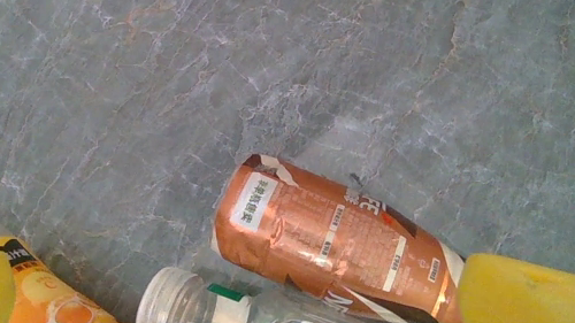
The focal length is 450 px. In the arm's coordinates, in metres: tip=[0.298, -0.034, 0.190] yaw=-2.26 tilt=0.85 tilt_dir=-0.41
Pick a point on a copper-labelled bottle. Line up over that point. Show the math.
Copper-labelled bottle: at (345, 247)
Where the gripper would land: (317, 272)
Error right in the image ≈ 0.014 m
Error up in the image ≈ 0.010 m
Image right, in the arm's axes = (cos(yaw), sin(yaw)) = (cos(-2.26), sin(-2.26)) = (-0.636, -0.772)
Image up, in the arm's axes = (-sin(yaw), cos(yaw)) = (0.772, -0.636)
Move = error right × image right + error up × image up = 0.014 × (-0.636, -0.772) + 0.010 × (0.772, -0.636) = (-0.001, -0.017) m
New position = tip + move = (0.298, -0.034) + (-0.001, -0.017) = (0.297, -0.051) m
Distance to move = √((-0.001)² + (-0.017)²) = 0.017 m
Lined up already (within 0.02 m)? 0.017 < 0.02, so yes
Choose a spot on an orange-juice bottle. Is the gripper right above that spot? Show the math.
Orange-juice bottle: at (52, 321)
Where the gripper would land: (317, 272)
Error right in the image ≈ -0.136 m
Error up in the image ≈ -0.024 m
Image right, in the arm's axes = (cos(yaw), sin(yaw)) = (cos(-2.26), sin(-2.26)) = (-0.636, -0.772)
Image up, in the arm's axes = (-sin(yaw), cos(yaw)) = (0.772, -0.636)
Move = error right × image right + error up × image up = -0.136 × (-0.636, -0.772) + (-0.024) × (0.772, -0.636) = (0.068, 0.120) m
New position = tip + move = (0.298, -0.034) + (0.068, 0.120) = (0.366, 0.086) m
Distance to move = √(0.068² + 0.120²) = 0.138 m
Lined up (within 0.02 m)? 0.138 ≥ 0.02, so no
